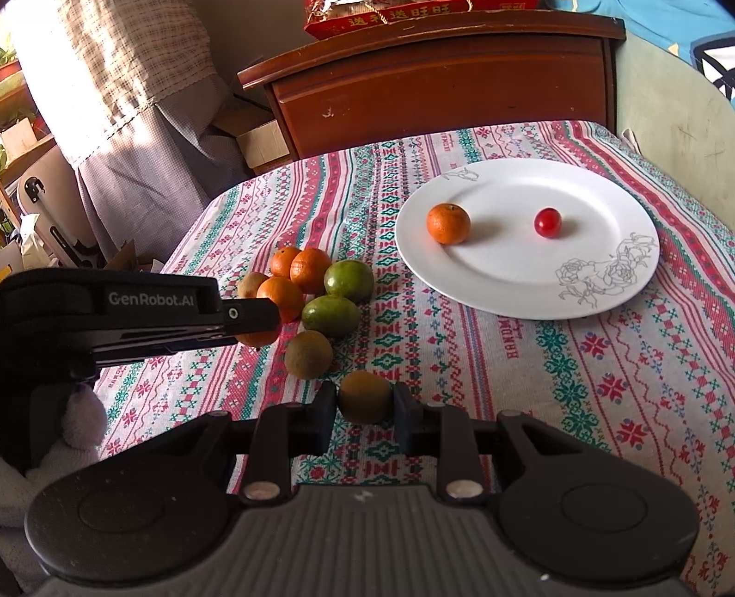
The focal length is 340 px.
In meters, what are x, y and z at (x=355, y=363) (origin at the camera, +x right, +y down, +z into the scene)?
(-0.007, 0.037, 0.193)

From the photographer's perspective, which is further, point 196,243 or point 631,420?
point 196,243

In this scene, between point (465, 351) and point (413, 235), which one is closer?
point (465, 351)

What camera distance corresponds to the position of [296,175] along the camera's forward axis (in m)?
0.411

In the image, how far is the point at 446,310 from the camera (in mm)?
199

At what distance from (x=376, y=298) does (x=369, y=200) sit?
13.5cm

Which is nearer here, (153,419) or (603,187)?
(153,419)

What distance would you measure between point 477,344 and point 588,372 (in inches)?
2.50

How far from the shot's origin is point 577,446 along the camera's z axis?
0.064 m

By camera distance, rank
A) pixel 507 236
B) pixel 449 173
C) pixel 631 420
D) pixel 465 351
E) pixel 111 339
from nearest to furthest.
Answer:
pixel 111 339, pixel 631 420, pixel 465 351, pixel 507 236, pixel 449 173

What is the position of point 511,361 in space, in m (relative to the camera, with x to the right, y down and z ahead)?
(0.074, 0.032, 0.164)

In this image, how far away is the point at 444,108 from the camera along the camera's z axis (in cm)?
36.9

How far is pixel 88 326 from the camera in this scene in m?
0.070

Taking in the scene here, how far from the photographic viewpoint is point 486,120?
37.1cm

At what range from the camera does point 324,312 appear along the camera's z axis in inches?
7.89

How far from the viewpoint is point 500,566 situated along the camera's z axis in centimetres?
3.6

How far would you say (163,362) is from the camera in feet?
0.785

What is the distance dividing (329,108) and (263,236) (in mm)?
193

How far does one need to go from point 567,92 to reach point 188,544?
1.617ft

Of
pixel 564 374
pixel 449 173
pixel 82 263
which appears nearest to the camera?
pixel 564 374

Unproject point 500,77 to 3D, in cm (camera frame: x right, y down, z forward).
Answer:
(15.8, -26.4, 32.6)

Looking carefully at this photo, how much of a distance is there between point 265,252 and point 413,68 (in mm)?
275

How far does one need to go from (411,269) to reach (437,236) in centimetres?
3.5
